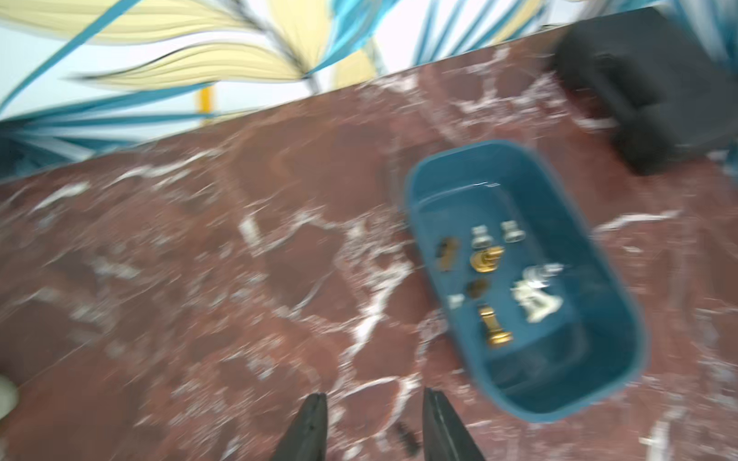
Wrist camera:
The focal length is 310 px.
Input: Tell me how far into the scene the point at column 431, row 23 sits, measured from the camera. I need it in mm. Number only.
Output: 457
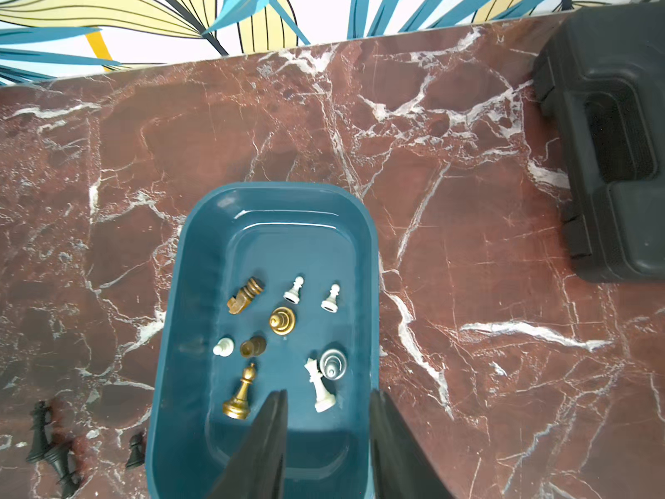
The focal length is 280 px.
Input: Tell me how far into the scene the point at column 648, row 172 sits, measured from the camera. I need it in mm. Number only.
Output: 235
